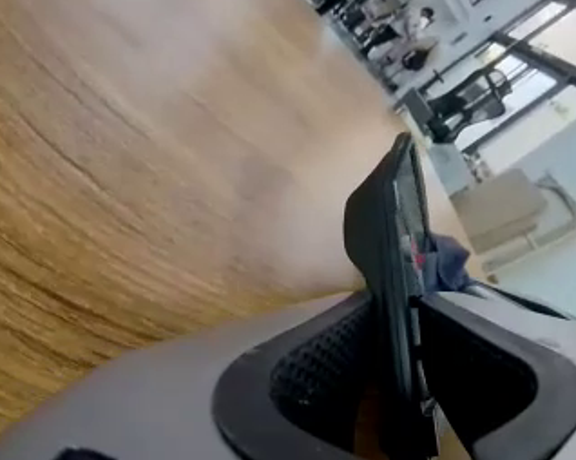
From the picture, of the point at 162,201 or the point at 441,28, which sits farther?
the point at 441,28

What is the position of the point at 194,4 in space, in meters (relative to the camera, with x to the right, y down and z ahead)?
(-0.104, -0.196, 0.210)

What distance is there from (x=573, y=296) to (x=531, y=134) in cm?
233.7

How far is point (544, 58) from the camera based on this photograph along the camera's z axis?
7.904 ft

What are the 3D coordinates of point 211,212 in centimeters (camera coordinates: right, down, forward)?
(-3.8, -0.8, 14.4)

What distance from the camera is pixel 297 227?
0.18 m

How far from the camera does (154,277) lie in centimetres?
11.2

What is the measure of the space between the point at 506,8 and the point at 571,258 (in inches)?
217.14

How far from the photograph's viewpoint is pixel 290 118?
0.801 feet

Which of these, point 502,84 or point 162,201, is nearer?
point 162,201

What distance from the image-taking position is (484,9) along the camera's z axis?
138.52 inches

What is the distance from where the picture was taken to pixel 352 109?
0.40 meters

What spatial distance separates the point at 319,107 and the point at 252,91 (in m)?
0.12

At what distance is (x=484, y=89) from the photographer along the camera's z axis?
1.57 meters

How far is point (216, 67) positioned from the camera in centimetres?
19.7

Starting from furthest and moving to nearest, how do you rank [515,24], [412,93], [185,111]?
[515,24] → [412,93] → [185,111]

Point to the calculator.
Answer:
(395, 243)

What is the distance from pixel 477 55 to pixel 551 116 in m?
2.46
